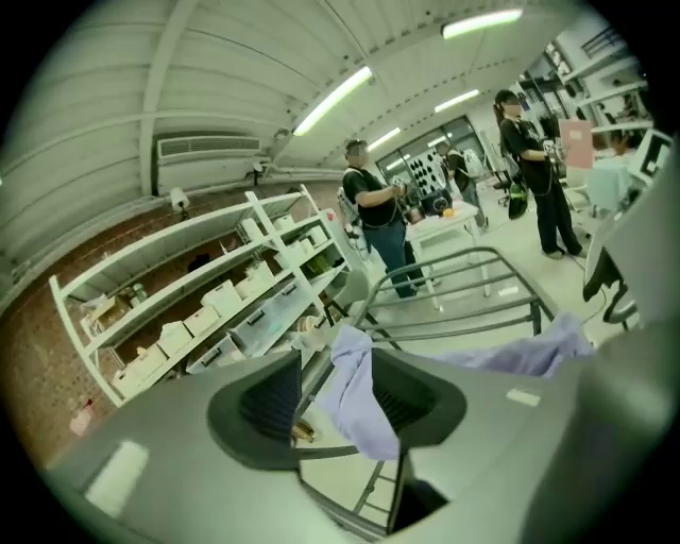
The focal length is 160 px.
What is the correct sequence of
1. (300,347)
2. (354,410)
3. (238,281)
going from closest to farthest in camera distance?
(354,410) → (300,347) → (238,281)

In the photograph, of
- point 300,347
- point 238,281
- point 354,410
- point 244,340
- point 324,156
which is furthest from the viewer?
point 324,156

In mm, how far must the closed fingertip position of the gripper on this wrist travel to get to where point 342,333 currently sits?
263

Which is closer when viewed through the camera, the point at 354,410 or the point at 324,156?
the point at 354,410

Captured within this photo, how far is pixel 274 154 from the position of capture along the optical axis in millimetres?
2177

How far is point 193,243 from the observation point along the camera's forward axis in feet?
4.619

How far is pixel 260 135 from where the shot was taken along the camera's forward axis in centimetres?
173.2

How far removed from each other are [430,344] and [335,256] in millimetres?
1898

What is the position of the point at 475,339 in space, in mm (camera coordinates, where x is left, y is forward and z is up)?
(-992, 917, -492)

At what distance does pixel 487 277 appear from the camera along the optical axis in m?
1.114

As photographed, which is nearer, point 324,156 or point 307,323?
point 307,323

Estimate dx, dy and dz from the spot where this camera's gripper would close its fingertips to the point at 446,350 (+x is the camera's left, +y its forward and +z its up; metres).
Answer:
(-0.793, 0.892, -0.529)

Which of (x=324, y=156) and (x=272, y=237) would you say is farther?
(x=324, y=156)

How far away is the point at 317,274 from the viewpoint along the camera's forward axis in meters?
2.615

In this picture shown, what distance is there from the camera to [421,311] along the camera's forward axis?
1529mm

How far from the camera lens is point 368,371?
0.790 ft

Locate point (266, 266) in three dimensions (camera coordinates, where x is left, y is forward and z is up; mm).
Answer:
(811, 1696, 67)

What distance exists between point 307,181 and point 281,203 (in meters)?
1.875

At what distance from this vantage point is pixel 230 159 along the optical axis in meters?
1.479

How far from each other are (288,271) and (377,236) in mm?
998

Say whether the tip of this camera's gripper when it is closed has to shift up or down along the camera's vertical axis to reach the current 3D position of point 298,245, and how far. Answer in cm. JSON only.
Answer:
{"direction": "up", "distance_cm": 37.4}

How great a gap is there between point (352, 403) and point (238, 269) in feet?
6.840

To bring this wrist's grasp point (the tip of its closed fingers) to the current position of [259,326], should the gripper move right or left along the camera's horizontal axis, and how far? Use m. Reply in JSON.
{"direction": "left", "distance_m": 0.695}

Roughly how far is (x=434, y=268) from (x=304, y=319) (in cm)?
186.4

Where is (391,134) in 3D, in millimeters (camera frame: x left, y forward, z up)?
(-1255, 3075, 3323)

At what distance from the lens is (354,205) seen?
1501mm

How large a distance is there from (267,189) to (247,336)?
2457 mm
